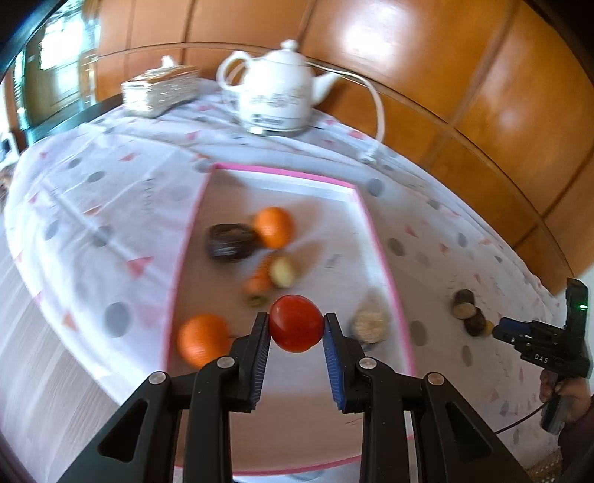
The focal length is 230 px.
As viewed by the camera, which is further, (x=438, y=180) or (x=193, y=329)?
(x=438, y=180)

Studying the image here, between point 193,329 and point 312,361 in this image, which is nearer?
point 193,329

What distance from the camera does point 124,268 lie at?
0.172m

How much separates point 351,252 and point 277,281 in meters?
0.105

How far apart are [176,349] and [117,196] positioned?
0.214 meters

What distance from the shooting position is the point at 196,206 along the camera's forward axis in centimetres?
20.0

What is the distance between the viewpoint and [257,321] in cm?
10.4

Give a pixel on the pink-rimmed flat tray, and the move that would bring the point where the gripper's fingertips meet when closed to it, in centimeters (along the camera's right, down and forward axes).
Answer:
[379, 256], offset (8.8, -3.7, 9.6)

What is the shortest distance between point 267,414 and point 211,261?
0.140 metres

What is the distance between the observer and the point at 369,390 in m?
0.065

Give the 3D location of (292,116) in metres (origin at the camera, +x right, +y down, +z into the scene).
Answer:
(-0.005, -0.264, 0.363)

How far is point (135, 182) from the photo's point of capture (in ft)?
0.784

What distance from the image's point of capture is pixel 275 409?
14.3 cm

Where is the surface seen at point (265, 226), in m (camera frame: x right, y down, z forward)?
(-0.027, -0.029, 0.203)

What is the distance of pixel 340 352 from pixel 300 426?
0.348 feet

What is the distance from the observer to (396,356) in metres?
0.177

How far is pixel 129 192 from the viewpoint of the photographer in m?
0.227

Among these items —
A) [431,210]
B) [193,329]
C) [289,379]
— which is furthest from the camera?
[431,210]
